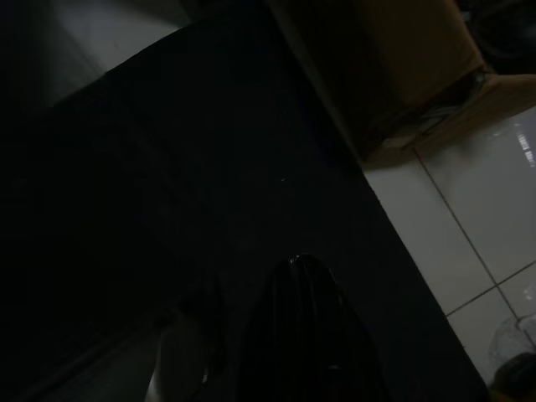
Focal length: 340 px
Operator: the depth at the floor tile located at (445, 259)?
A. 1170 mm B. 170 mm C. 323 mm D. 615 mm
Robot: D.
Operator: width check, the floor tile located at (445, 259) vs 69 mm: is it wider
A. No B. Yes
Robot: B.
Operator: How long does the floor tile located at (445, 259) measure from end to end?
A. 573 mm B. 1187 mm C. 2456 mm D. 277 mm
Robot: D.
